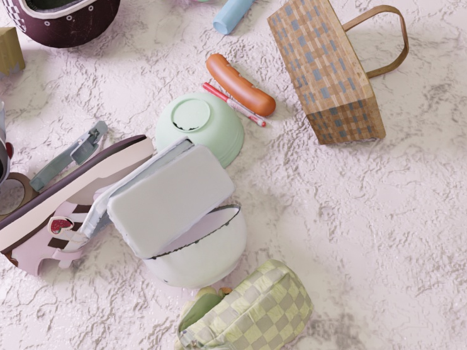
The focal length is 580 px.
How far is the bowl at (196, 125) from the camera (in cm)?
94.4
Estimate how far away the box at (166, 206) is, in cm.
81.8
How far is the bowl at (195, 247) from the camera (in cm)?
79.7
